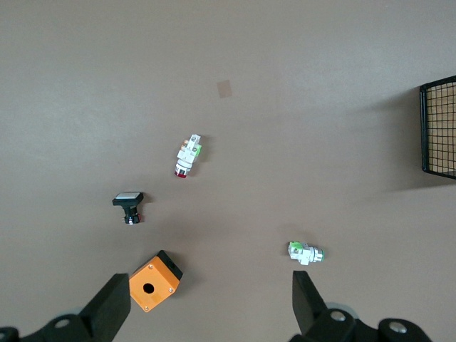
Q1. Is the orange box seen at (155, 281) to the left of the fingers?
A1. yes

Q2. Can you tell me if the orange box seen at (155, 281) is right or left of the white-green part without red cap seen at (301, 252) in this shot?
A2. left

